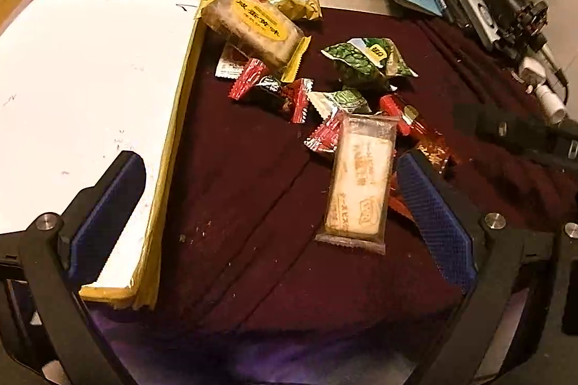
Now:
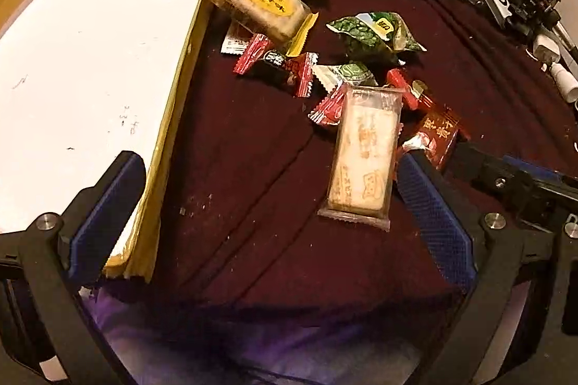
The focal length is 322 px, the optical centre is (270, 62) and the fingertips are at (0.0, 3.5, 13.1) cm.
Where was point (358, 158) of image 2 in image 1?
[354, 185]
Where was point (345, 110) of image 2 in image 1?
[341, 138]
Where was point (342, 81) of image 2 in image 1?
[337, 108]
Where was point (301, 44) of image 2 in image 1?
[295, 68]
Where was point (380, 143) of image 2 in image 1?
[376, 170]
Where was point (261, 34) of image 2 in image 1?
[256, 58]
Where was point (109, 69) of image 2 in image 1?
[103, 89]
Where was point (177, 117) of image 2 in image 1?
[177, 140]
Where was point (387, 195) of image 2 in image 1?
[382, 219]
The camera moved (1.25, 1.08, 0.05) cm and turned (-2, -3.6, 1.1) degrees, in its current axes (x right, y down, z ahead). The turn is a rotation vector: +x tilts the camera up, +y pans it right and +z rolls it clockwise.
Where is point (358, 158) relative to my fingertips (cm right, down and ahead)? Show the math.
In image 1: (354, 185)
Lens distortion: too large to triangulate
Depth by eye ≈ 18.5 cm
Right of the camera ≈ 5.3 cm
Down from the camera ≈ 5.9 cm
Offset = (right, down, depth) - fingertips = (5.3, 5.9, 18.5) - (0.0, 3.5, 13.1) = (5.3, 2.4, 5.4) cm
Would the fingertips close on that exact spot? no
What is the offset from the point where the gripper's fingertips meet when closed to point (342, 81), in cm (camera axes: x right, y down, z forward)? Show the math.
In image 1: (337, 108)
Lens distortion: small
Without the rotation = (337, 108) rotated by (2, 3.6, -1.1) degrees = (359, 96)
Parallax in x = 359 - 342 = 17 px
Pixels from centre = 359 - 270 = 89 px
Depth = (focal length × move right - pixels from centre × move ahead) / parallax = (322 × 1.25 - 89 × 0.05) / 17 = (402.5 - 4.45) / 17 = 398.05 / 17 = 23.4 cm
Right of the camera = (x - centre x) × depth / focal length = (342 - 270) × 23.4 / 322 = 5.2 cm
Down from the camera = (y - centre y) × depth / focal length = (81 - 62) × 23.4 / 322 = 1.4 cm
Offset = (right, down, depth) - fingertips = (5.2, 1.4, 23.4) - (0.0, 3.5, 13.1) = (5.2, -2.1, 10.3) cm
Would the fingertips close on that exact spot? no
